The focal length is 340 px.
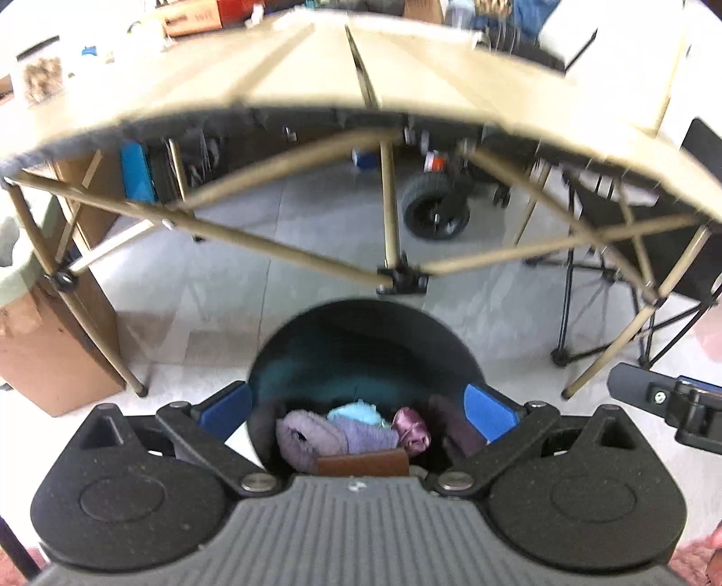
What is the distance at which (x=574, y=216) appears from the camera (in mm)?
249

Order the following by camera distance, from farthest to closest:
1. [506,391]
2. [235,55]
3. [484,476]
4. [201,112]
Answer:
1. [506,391]
2. [235,55]
3. [201,112]
4. [484,476]

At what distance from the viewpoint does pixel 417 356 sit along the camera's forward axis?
0.385m

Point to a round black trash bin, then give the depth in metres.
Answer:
(361, 328), 0.379 metres

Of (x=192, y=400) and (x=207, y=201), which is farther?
(x=192, y=400)

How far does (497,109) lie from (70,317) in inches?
22.98

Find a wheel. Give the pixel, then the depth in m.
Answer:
[432, 205], 0.803 m

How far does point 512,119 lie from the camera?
0.139m

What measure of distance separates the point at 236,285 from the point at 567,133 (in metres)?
0.688

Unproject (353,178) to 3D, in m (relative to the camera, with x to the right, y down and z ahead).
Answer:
(-0.017, -0.394, 1.028)

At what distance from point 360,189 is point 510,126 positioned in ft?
2.970

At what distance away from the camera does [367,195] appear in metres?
0.971

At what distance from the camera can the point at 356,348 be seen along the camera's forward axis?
410 millimetres

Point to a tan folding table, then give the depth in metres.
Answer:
(342, 76), 0.157 metres

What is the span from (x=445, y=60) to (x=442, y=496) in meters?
0.343

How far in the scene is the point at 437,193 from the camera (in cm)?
74.6

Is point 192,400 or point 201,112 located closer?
point 201,112

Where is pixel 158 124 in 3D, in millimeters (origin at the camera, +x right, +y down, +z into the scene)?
(-89, -78, 114)

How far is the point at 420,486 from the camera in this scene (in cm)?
6.0

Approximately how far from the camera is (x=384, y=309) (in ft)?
1.154

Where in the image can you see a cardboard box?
(49,352)
